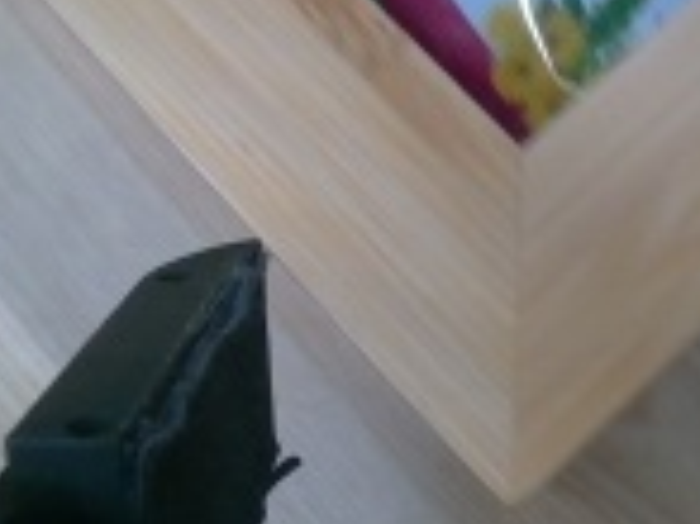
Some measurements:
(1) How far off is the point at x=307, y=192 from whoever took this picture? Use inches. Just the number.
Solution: 4.0
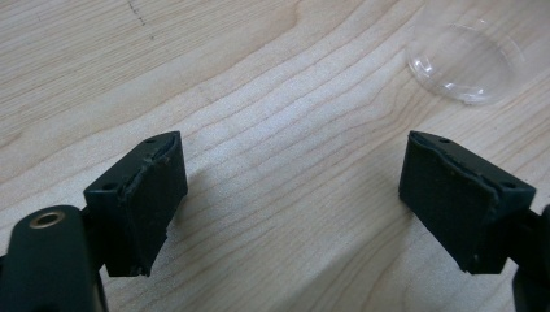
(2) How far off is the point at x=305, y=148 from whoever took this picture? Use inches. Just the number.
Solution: 4.3
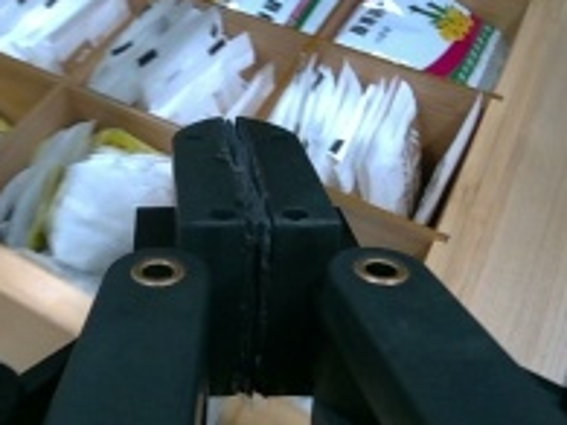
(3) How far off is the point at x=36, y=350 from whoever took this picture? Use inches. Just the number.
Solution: 7.5
